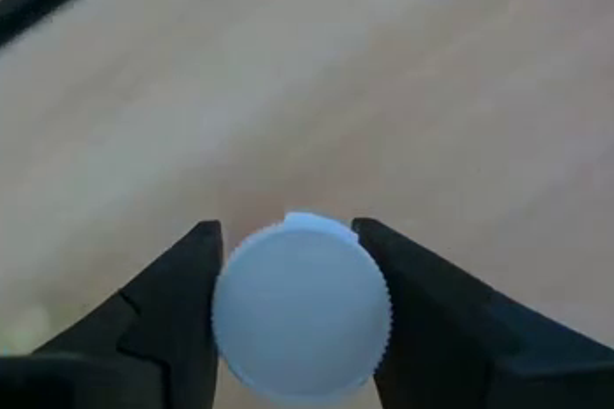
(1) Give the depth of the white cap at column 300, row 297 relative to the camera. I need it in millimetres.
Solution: 80 millimetres
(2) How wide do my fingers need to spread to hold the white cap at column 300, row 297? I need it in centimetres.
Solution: 2.5 centimetres
